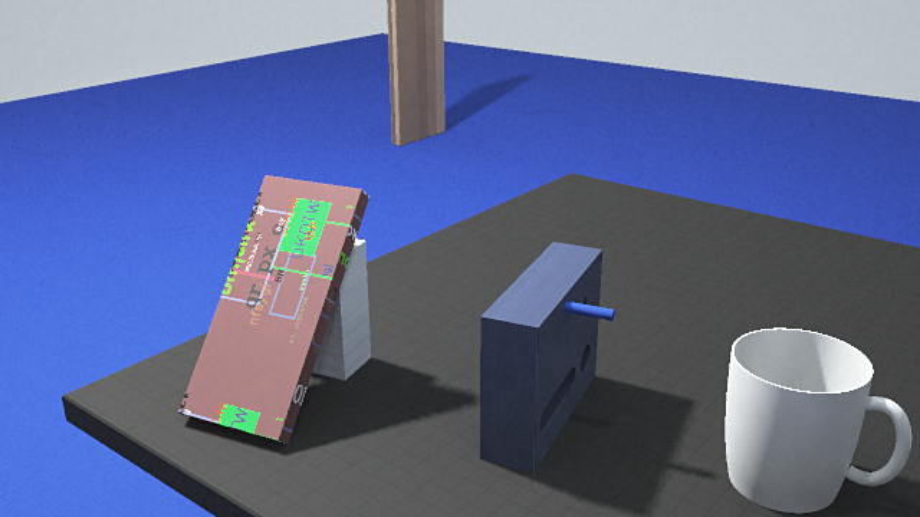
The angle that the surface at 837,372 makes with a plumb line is 1°.
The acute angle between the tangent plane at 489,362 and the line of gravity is 0°.
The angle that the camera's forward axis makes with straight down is 67°.
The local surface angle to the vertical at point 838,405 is 0°.
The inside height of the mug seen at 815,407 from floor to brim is 10.3 centimeters.
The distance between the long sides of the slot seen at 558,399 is 2.2 centimeters.
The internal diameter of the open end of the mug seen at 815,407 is 9.6 centimeters.
